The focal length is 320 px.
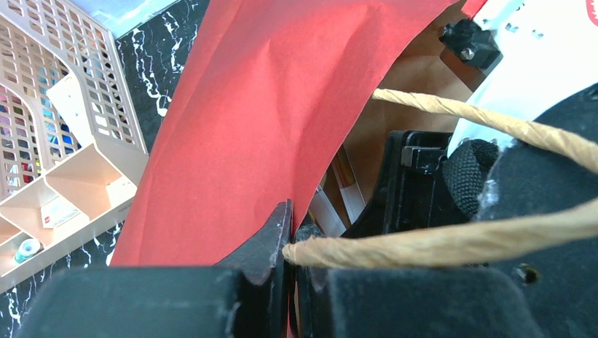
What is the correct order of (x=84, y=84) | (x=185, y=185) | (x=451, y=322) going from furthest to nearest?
1. (x=84, y=84)
2. (x=185, y=185)
3. (x=451, y=322)

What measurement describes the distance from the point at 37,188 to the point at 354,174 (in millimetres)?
393

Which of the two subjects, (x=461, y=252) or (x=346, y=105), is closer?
(x=461, y=252)

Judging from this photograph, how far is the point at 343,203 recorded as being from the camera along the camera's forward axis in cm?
34.2

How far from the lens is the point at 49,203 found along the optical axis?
423 mm

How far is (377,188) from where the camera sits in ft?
0.588

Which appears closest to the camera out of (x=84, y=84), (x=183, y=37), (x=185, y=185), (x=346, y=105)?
(x=346, y=105)

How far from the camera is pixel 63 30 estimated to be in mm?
413

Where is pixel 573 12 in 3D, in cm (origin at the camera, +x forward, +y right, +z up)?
(31.4, 27.4, 15.6)

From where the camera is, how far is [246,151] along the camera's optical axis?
186 millimetres

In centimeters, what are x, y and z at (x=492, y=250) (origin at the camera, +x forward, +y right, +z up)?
(6.6, 4.1, -1.7)

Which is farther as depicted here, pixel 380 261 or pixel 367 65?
pixel 367 65

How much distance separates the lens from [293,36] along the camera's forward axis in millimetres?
183

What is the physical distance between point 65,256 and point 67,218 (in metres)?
0.069

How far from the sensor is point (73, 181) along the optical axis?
0.404 meters

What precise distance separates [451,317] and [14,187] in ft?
1.809

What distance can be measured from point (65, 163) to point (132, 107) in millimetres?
133

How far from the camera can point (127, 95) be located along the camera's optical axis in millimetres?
475

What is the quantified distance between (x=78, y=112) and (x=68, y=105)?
1.8cm

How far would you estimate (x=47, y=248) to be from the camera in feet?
1.346

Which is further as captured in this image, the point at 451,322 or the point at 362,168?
the point at 362,168

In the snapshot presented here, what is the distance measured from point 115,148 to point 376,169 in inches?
12.38

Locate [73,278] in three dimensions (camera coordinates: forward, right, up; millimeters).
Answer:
(33, -24, -12)
